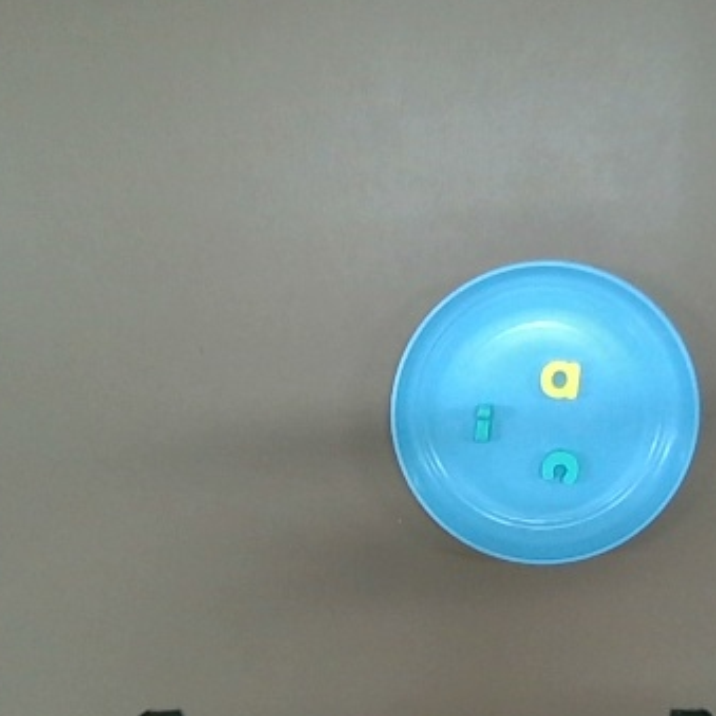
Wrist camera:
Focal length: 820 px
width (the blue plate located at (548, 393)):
19.9 cm
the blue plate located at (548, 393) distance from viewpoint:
54.3 cm
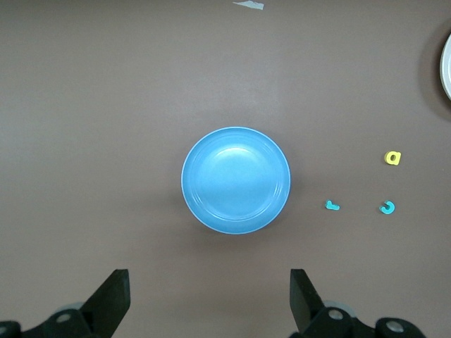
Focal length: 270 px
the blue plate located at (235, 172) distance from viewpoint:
51.2 cm
